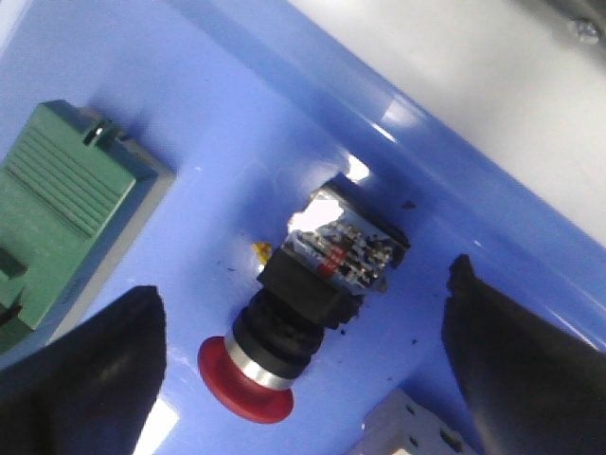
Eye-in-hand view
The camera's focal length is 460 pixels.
From the camera's point of view, is pixel (322, 436) more than 40 centimeters away?
(a) No (b) Yes
-> (a) No
What is the Euclidean distance between pixel (229, 350) and pixel (89, 262)?
(a) 6 centimeters (b) 9 centimeters
-> (a) 6 centimeters
how about pixel (229, 350), is it farther than 6.3 centimeters from the camera
(a) Yes (b) No
-> (a) Yes
